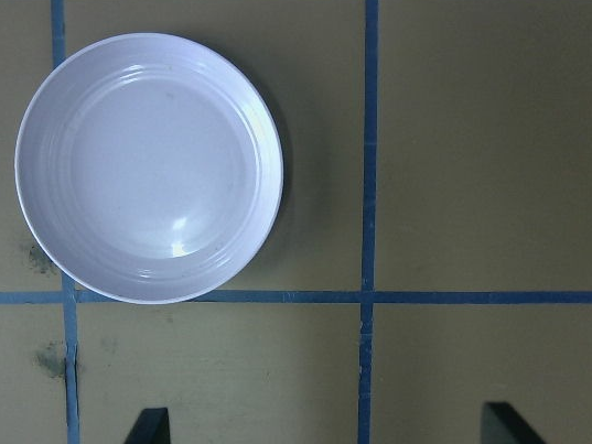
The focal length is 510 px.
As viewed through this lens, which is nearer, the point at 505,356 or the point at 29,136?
the point at 29,136

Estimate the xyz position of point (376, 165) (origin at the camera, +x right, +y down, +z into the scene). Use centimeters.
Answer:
(6.3, -4.4, 40.4)

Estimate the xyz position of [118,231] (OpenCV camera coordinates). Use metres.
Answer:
(-0.142, 0.008, 0.403)

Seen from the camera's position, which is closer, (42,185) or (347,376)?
(42,185)

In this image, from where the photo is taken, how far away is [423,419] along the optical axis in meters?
0.42

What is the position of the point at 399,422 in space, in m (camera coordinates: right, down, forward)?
(0.085, 0.165, 0.419)

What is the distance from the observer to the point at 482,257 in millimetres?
410

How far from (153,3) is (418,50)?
0.21 metres

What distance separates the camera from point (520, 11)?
396 millimetres

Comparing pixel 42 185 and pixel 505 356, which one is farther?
pixel 505 356

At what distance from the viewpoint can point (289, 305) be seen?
16.21 inches

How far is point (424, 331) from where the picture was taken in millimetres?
414

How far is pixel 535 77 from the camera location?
400mm

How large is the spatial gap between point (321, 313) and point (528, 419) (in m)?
0.19

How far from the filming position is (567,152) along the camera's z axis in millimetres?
404

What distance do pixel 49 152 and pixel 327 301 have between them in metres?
0.25

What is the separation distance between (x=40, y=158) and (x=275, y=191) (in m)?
0.18

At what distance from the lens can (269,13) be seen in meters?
0.40

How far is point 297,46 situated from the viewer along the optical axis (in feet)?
1.30

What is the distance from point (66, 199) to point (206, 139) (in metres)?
0.12

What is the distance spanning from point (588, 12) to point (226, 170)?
0.30 m
